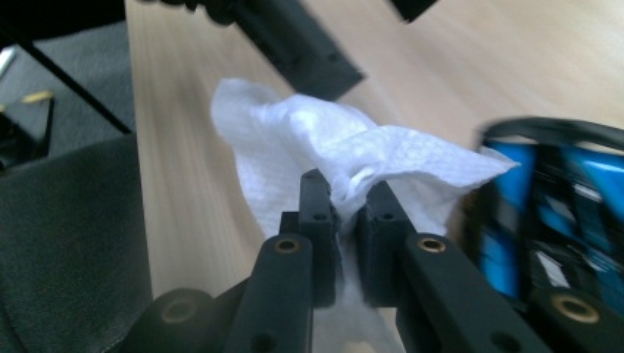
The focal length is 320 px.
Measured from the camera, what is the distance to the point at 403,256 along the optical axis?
6.7cm

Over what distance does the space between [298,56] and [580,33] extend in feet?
0.741

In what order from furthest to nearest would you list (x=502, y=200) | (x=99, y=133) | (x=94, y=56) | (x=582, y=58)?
(x=94, y=56), (x=99, y=133), (x=582, y=58), (x=502, y=200)

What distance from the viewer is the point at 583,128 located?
0.136 m

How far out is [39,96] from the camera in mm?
1256

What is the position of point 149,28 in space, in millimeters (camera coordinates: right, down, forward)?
(-135, -123, 265)

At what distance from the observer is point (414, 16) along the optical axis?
0.145m

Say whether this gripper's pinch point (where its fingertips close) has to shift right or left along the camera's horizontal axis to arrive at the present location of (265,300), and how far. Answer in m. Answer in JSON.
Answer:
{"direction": "left", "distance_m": 0.016}

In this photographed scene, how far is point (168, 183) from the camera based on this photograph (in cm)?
17.8

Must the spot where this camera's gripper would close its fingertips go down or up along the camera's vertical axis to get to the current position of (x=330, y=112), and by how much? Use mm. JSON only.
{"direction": "up", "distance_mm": 26}

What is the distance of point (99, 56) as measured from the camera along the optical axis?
1392 mm

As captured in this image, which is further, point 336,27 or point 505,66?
point 336,27

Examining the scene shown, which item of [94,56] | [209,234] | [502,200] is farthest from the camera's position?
[94,56]

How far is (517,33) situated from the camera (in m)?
0.220

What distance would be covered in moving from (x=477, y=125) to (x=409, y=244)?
14.3cm

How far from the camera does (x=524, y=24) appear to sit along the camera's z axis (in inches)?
8.83

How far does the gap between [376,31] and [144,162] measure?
0.182 m

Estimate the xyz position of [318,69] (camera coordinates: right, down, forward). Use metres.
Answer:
(0.002, -0.033, 0.099)

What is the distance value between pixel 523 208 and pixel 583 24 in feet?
0.604

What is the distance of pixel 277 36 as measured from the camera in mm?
100

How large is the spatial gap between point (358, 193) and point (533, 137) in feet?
0.335

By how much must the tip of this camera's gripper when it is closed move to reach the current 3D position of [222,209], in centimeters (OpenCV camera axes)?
(-5.5, 1.1, 5.4)

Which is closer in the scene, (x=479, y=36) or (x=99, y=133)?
(x=479, y=36)

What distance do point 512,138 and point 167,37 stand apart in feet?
0.830

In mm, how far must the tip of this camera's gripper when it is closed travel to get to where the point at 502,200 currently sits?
69

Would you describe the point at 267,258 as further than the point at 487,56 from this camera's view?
No

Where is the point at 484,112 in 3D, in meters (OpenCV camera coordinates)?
(0.101, -0.037, 0.185)
